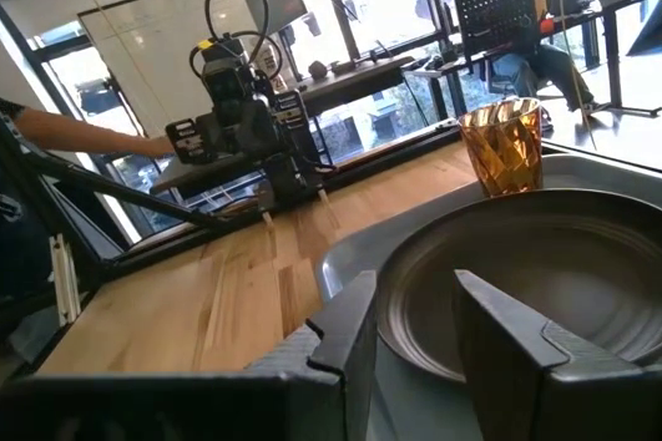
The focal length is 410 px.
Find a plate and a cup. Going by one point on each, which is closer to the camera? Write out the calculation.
Plate: pixel (547, 285), depth ≈ 33.4 cm
Cup: pixel (504, 145), depth ≈ 45.4 cm
Comparison: 33.4 < 45.4
Closer to the camera: plate
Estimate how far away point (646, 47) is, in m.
3.937
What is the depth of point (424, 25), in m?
3.445
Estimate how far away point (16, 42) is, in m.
2.912
